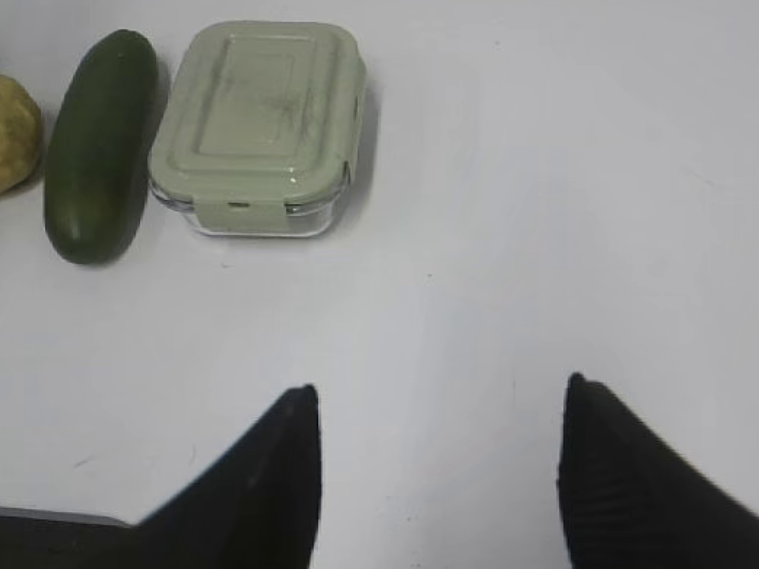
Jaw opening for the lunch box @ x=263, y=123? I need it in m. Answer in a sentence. To grasp the lunch box @ x=263, y=123, the gripper must open about 0.106 m.
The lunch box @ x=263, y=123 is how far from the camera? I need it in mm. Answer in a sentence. In camera coordinates, the lunch box @ x=263, y=123 has a depth of 383 mm.
